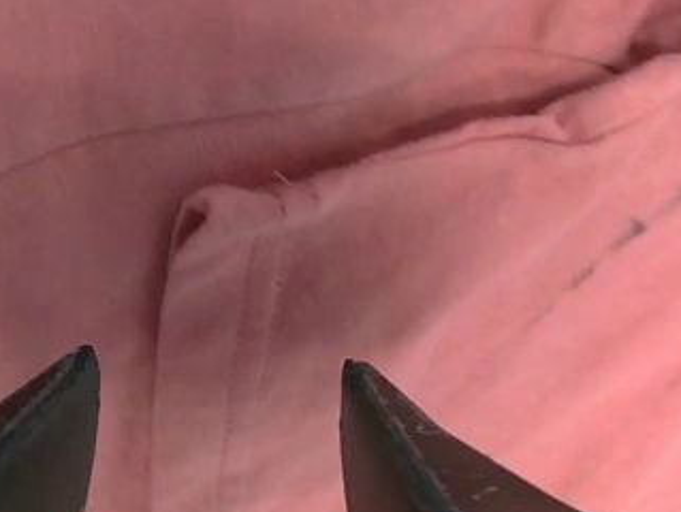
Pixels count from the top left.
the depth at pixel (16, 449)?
approx. 9.5 centimeters
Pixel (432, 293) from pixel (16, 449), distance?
approx. 11.3 centimeters
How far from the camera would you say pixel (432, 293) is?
approx. 19.1 centimeters
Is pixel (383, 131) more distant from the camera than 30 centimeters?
no
